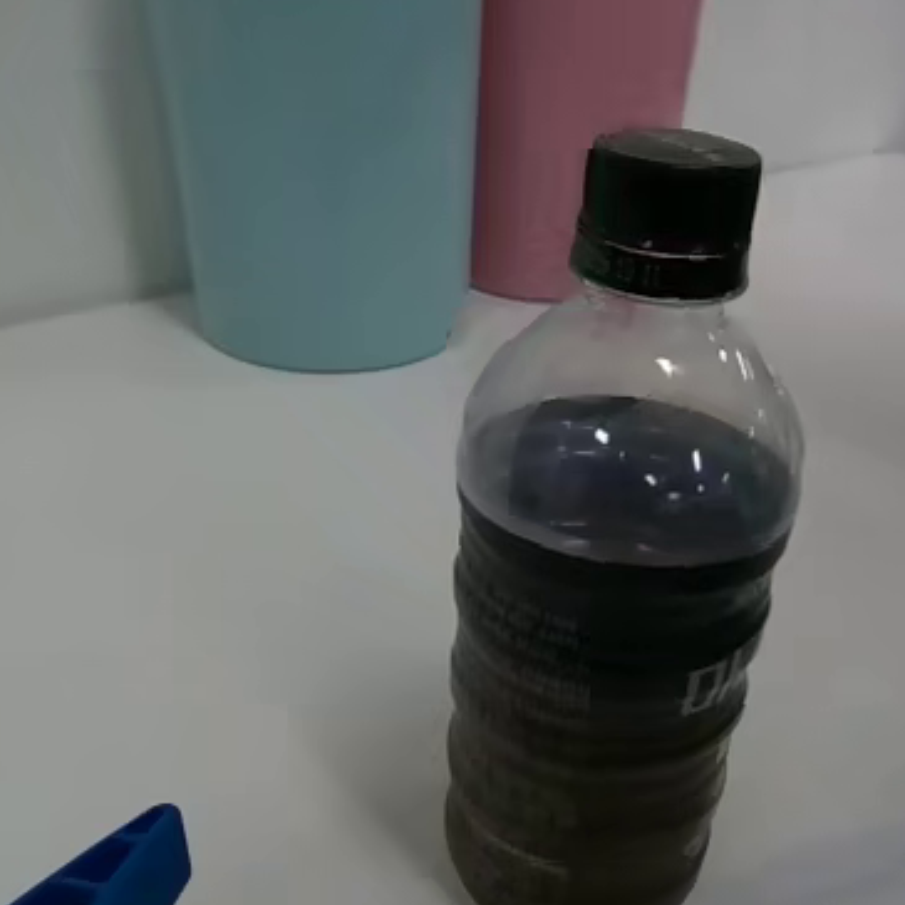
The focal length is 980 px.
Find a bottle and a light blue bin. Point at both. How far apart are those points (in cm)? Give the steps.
Bottle: at (628, 499), depth ≈ 17.0 cm
Light blue bin: at (318, 68), depth ≈ 42.0 cm
Difference across the image ≈ 23.2 cm
Depth difference = 42.0 - 17.0 = 25.0 cm
Distance = √(difference across the image² + depth difference²) = √(23.2² + 25.0²) = 34.1 cm
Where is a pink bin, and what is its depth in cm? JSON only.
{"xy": [583, 8], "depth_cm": 50.8}
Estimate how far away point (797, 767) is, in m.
0.297
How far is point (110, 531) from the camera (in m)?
0.375
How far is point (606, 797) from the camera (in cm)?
20.8
